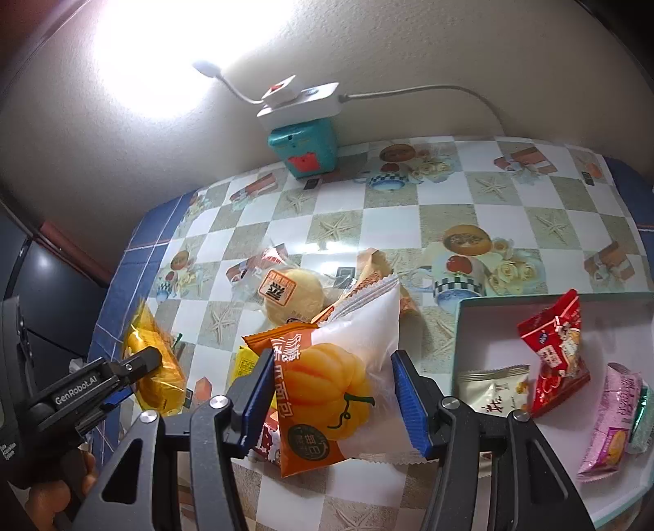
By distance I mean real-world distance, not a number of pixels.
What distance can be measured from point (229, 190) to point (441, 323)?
16.89 inches

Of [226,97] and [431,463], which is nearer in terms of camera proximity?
[431,463]

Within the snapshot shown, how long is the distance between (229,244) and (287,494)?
13.26 inches

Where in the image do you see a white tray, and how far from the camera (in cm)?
(470, 327), 19.2 cm

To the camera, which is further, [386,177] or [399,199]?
[386,177]

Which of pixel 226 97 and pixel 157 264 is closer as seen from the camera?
pixel 226 97

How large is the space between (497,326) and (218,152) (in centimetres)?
52.3

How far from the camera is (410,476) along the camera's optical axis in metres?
0.159

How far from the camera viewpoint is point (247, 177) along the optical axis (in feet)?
1.404

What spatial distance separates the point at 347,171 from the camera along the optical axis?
13.51 inches

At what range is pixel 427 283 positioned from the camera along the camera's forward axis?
0.758 feet

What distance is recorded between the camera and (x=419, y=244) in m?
0.252

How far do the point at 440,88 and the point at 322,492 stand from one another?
49.3 cm

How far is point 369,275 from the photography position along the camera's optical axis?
208mm

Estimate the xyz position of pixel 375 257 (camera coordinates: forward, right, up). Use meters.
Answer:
(0.218, 0.038, 0.026)

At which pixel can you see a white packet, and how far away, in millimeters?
(491,388), 156 millimeters

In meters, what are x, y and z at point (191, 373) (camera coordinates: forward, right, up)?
(0.275, -0.180, -0.111)

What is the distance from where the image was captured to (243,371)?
0.762 ft

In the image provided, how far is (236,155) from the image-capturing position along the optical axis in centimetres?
41.1

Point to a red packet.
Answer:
[556,360]

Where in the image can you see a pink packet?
(613, 417)
